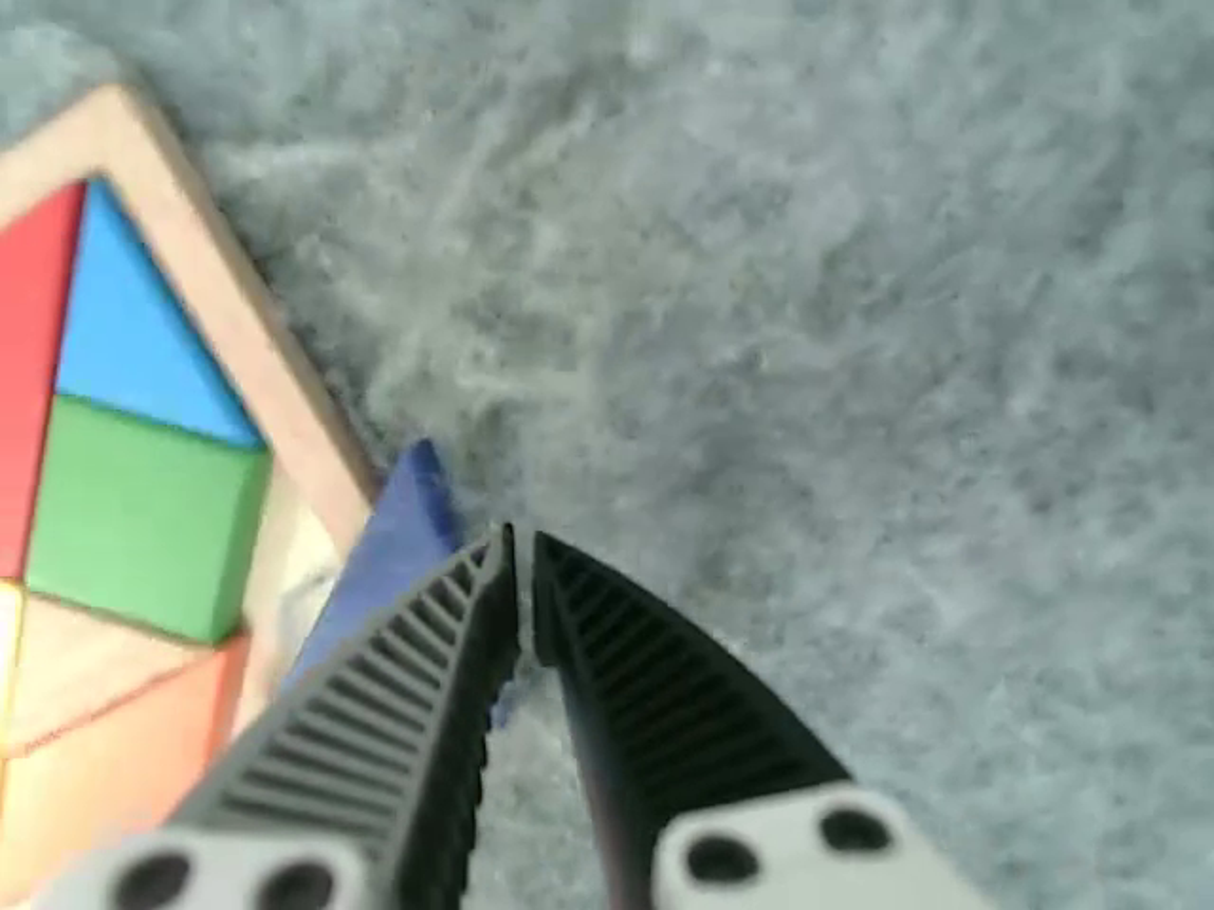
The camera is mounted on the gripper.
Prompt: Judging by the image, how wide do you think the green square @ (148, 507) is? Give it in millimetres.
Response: 36 mm

